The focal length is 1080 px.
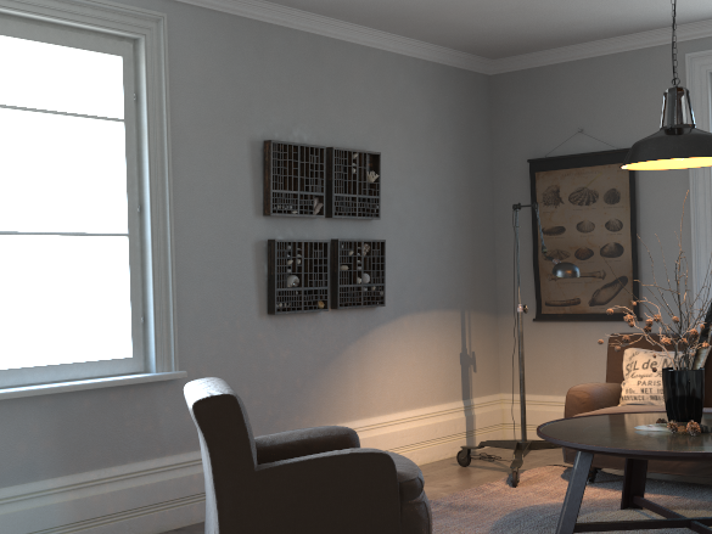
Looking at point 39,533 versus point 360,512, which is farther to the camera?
point 39,533

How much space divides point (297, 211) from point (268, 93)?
0.67m

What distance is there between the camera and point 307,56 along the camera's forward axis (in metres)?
6.27

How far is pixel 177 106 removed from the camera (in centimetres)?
544

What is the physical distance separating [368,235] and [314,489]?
285cm

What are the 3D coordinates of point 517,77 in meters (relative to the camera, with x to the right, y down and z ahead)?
(1.14, -1.34, 7.74)

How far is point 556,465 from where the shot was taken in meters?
6.59

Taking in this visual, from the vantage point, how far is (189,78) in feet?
18.1

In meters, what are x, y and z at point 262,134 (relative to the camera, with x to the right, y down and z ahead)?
(-0.52, -0.73, 5.94)

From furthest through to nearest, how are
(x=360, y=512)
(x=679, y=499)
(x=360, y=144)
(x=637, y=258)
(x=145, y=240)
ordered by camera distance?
(x=637, y=258) → (x=360, y=144) → (x=679, y=499) → (x=145, y=240) → (x=360, y=512)

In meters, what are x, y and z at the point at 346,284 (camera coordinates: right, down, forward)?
(-0.06, 0.10, 6.37)

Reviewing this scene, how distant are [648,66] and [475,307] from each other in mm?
1961

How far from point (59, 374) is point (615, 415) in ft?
8.87

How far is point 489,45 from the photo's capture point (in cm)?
729

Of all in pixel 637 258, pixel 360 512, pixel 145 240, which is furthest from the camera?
pixel 637 258

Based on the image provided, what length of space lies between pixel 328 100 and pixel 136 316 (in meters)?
1.93

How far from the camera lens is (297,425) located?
240 inches

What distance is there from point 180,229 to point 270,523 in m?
1.93

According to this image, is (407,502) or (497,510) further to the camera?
(497,510)

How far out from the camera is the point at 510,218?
306 inches

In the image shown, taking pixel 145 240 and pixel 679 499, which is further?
pixel 679 499

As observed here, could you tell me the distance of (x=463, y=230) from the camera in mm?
7526

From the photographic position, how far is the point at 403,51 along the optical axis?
701cm
